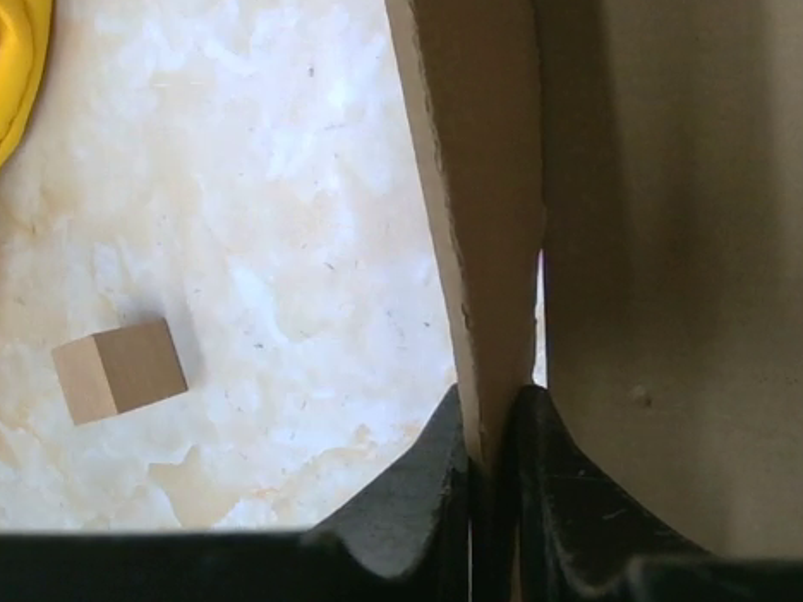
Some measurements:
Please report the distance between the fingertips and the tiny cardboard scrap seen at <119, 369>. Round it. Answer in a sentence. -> Measured at the fingertips, my distance to the tiny cardboard scrap seen at <119, 369> is 13 cm.
